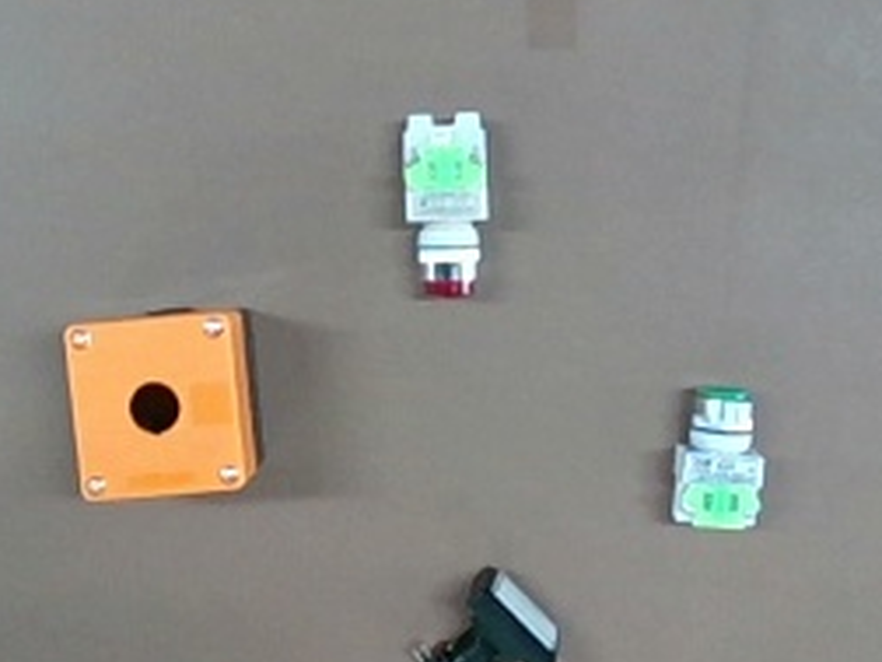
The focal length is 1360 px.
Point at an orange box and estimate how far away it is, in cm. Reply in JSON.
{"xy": [159, 380], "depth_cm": 58.3}
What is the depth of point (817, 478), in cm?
65.2
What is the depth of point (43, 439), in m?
0.647
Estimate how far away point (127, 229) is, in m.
0.638
